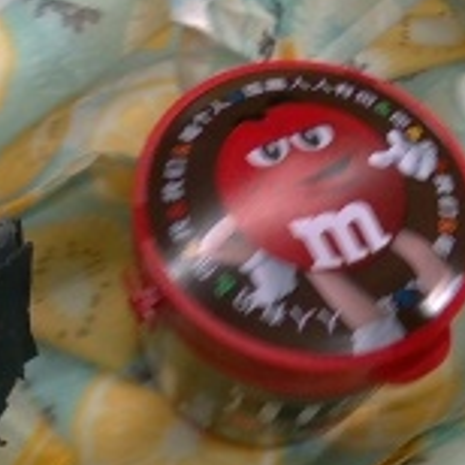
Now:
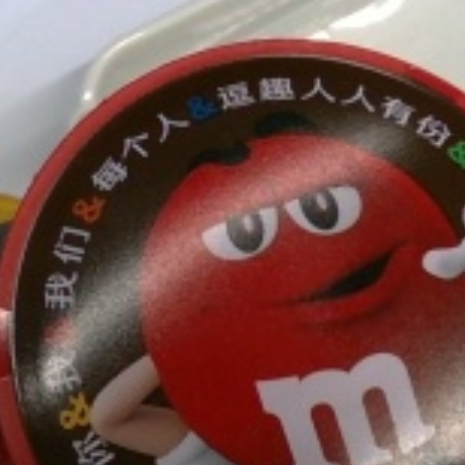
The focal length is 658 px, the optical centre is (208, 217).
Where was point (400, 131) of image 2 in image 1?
moved
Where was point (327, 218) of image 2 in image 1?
moved
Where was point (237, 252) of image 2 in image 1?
moved
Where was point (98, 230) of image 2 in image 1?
moved
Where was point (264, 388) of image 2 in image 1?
moved
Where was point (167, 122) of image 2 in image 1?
moved
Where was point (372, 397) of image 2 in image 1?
moved
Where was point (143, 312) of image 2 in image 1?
moved
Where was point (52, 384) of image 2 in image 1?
moved
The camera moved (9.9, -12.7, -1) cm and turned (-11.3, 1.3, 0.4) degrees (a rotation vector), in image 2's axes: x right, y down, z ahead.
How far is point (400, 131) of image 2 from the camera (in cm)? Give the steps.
Same point in image 1: it moved, so can't triangulate
Depth ~ 7.7 cm
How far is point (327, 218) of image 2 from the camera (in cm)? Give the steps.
Same point in image 1: it moved, so can't triangulate
Depth ~ 7.4 cm
